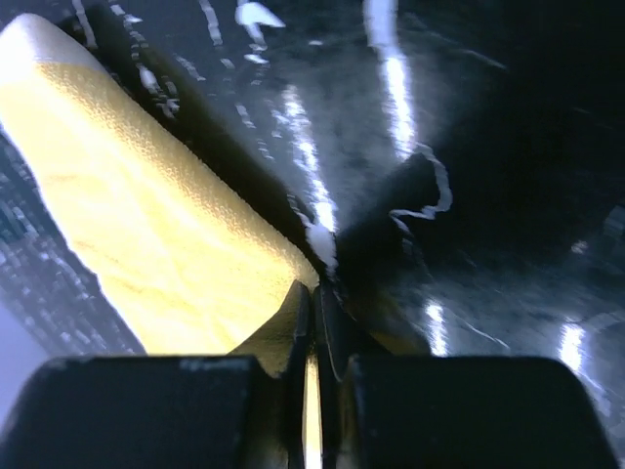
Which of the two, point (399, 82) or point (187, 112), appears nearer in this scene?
point (399, 82)

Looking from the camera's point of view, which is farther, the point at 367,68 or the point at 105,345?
the point at 105,345

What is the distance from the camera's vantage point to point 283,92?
11.0cm

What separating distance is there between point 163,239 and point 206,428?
0.163 metres

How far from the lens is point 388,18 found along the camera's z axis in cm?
8.5

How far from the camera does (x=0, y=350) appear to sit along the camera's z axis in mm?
681

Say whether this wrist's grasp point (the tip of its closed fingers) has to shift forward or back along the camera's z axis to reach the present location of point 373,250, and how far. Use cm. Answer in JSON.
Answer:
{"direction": "back", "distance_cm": 2.3}

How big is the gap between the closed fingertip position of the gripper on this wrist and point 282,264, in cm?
1.6

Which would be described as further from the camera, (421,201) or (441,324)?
(441,324)

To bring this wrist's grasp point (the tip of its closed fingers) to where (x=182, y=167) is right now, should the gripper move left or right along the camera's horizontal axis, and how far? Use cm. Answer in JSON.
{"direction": "left", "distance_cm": 4.7}

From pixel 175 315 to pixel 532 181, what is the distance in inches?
8.02

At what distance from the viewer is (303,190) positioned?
5.02 inches

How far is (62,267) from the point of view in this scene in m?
0.332

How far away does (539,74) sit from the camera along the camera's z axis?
76 millimetres

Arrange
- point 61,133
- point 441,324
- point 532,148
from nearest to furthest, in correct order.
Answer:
point 532,148
point 441,324
point 61,133

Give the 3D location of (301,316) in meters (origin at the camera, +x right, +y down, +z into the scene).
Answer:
(-0.004, 0.021, 0.104)

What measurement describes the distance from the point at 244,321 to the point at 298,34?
0.439ft

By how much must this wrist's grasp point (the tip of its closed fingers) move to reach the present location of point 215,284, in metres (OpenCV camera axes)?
(-0.046, 0.002, 0.031)

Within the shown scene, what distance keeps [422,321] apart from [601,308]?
52 millimetres

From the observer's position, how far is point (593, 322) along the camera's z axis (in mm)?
99

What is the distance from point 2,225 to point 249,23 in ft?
1.254

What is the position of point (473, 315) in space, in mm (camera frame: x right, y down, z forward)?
(49, 24, 119)

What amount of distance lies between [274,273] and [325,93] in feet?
0.234

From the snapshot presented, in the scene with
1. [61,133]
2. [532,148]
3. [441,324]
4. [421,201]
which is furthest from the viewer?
[61,133]

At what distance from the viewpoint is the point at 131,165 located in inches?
5.69

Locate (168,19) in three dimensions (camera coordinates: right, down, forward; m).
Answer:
(-0.046, -0.068, 0.117)

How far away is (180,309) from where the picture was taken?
0.722 feet
